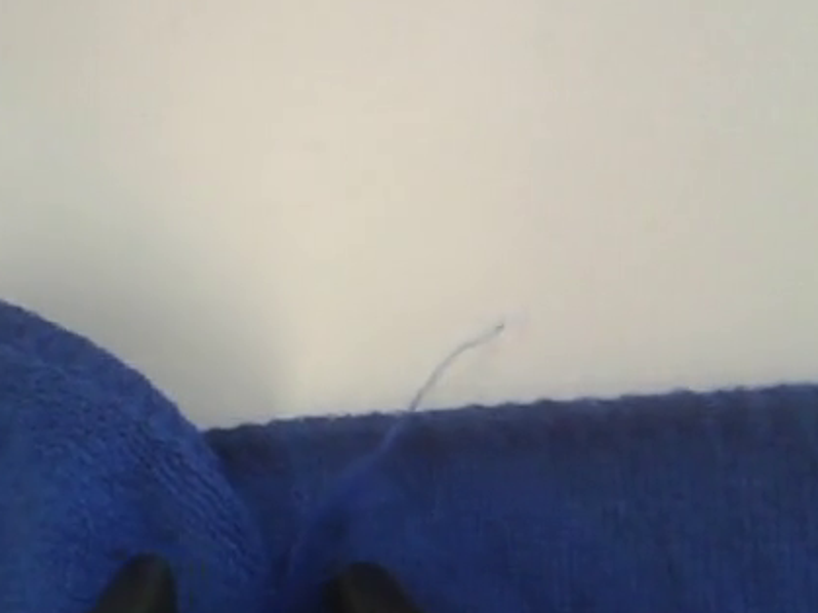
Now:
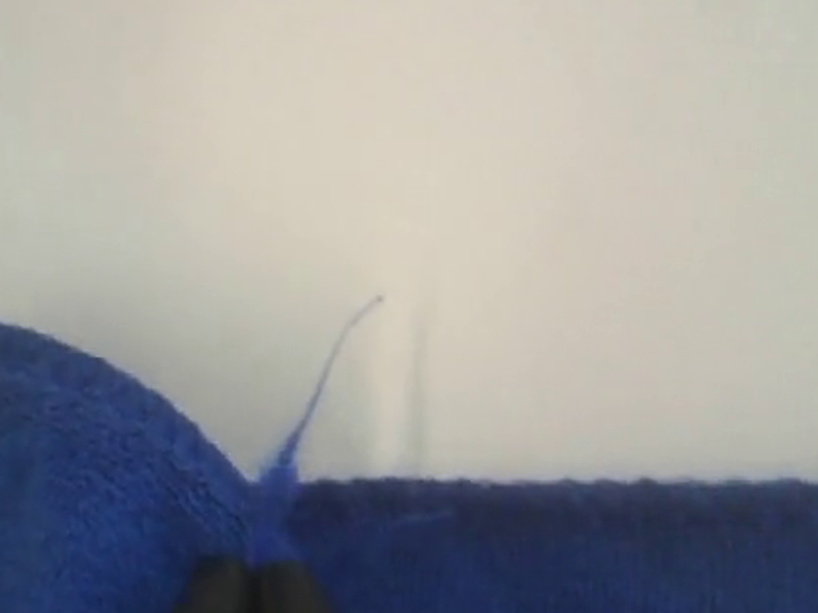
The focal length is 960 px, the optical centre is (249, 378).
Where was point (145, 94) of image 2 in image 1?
[45, 59]
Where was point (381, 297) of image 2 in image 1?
[271, 247]
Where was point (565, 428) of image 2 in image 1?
[443, 365]
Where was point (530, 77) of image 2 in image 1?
[403, 16]
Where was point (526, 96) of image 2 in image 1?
[399, 36]
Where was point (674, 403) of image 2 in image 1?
[543, 333]
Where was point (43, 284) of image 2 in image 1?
out of view
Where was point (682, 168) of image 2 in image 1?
[546, 98]
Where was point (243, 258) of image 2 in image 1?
[142, 217]
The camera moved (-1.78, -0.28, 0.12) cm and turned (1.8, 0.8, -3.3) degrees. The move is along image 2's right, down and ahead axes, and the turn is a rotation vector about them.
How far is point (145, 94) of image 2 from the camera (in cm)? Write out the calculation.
Same point in image 1: (45, 59)
Lens distortion: small
With the camera's turn undone = (45, 59) rotated by (-1.8, -0.8, 3.3) degrees = (51, 80)
Parallax in x = 51 - 145 = -94 px
Pixels from centre = 51 - 249 = -198 px
Depth = (focal length * move right - pixels from centre * move ahead) / parallax = (960 * (-1.78) - (-198) * 0.12) / (-94) = (-1708.8 - (-23.76)) / (-94) = -1685.04 / (-94) = 17.9 cm
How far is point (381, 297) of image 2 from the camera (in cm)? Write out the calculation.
Same point in image 1: (271, 247)
Lens distortion: small
With the camera's turn undone = (271, 247) rotated by (-1.8, -0.8, 3.3) degrees = (264, 279)
Parallax in x = 264 - 381 = -117 px
Pixels from centre = 264 - 249 = 15 px
Depth = (focal length * move right - pixels from centre * move ahead) / parallax = (960 * (-1.78) - 15 * 0.12) / (-117) = (-1708.8 - 1.8) / (-117) = -1710.6 / (-117) = 14.6 cm
